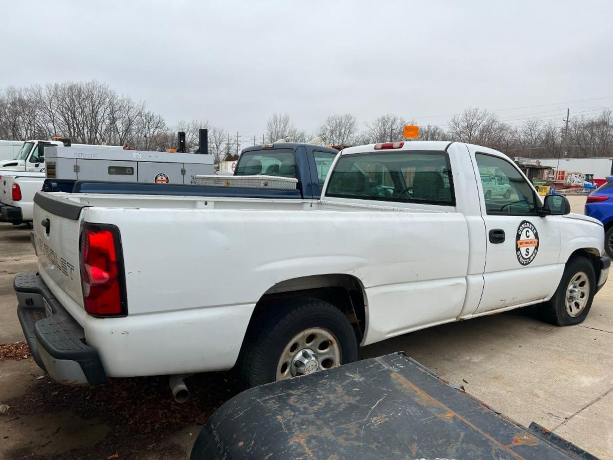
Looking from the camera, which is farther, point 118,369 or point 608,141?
point 608,141

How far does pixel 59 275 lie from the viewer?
8.68 ft

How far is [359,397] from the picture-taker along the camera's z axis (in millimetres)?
1564

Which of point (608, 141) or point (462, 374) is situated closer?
point (462, 374)

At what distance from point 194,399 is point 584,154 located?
306 feet

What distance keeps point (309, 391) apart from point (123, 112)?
62.4m

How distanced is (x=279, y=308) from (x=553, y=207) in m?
3.00

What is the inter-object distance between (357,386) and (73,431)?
209cm

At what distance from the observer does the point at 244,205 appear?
4.47m

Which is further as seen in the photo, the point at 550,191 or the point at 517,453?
the point at 550,191

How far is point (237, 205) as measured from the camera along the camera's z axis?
445cm

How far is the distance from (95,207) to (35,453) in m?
1.55

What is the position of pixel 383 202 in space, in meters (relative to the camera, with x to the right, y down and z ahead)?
(0.72, -0.26, 4.13)

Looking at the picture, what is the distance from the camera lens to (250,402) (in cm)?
156

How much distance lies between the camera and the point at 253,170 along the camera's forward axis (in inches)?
291

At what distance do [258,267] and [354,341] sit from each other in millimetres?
952

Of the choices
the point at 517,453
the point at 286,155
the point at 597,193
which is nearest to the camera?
the point at 517,453

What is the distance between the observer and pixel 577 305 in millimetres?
5043

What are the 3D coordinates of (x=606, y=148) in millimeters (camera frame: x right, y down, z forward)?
(52465, -14212, 77188)

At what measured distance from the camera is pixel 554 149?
260 ft

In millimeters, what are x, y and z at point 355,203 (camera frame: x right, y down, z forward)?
(491, -265, 4391)

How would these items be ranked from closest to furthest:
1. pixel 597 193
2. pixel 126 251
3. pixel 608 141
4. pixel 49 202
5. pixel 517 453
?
1. pixel 517 453
2. pixel 126 251
3. pixel 49 202
4. pixel 597 193
5. pixel 608 141

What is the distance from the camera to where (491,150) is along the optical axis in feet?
13.2
